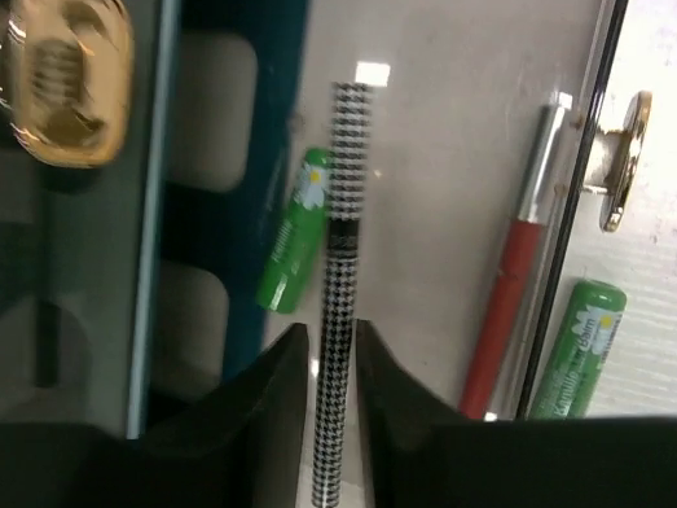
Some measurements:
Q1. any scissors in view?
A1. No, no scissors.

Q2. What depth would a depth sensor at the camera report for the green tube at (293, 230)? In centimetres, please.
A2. 20.2 centimeters

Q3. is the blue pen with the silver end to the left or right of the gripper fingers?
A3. The pen-like stick with the silver end is red, not blue, and it's to the right of the fingers.

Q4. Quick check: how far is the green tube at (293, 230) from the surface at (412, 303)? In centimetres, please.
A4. 5.8 centimeters

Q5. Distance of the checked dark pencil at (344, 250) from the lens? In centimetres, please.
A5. 12.5 centimeters

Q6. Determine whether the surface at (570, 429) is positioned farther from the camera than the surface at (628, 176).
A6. no

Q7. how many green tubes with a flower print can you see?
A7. There are two green tubes in view.

